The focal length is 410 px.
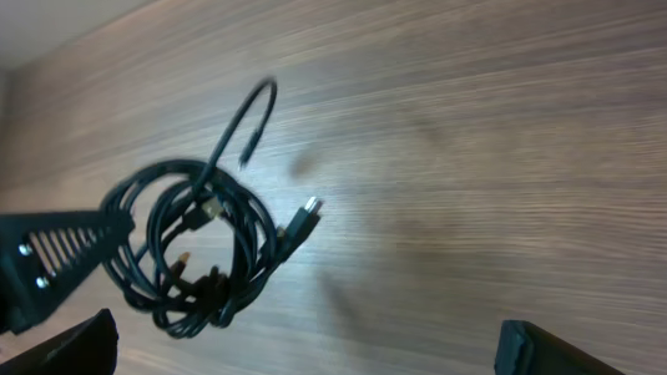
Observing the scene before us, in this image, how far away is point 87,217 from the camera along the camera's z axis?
24.2 cm

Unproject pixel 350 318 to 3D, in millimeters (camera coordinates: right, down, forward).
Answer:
(15, 118, 365)

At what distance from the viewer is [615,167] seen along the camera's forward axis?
292mm

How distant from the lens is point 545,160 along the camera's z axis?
314mm

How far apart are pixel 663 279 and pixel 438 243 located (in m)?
0.145

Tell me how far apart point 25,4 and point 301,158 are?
0.590 meters

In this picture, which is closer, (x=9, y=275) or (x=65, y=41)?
(x=9, y=275)

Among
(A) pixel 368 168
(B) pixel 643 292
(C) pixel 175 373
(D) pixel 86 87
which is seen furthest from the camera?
(D) pixel 86 87

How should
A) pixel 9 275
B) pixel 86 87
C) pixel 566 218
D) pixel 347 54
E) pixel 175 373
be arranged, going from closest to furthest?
1. pixel 9 275
2. pixel 566 218
3. pixel 347 54
4. pixel 175 373
5. pixel 86 87

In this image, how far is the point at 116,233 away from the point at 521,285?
0.288 m

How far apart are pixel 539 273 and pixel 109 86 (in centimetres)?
66.2

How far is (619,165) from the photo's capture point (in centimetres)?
29.1

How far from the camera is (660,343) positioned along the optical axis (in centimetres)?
26.2

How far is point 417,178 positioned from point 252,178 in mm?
189

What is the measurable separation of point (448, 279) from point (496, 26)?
8.58 inches

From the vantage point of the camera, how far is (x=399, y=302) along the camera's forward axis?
1.136 feet

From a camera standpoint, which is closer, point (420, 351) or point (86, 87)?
point (420, 351)

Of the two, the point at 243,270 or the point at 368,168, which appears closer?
the point at 243,270

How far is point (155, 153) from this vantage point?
54.8 cm

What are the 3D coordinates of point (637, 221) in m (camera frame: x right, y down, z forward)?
(0.204, 0.023, 0.280)

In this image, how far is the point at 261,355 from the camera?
403 mm

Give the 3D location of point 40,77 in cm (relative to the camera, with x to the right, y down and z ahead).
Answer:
(-59.1, -22.2, 78.0)

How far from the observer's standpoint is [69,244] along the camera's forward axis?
0.788 feet
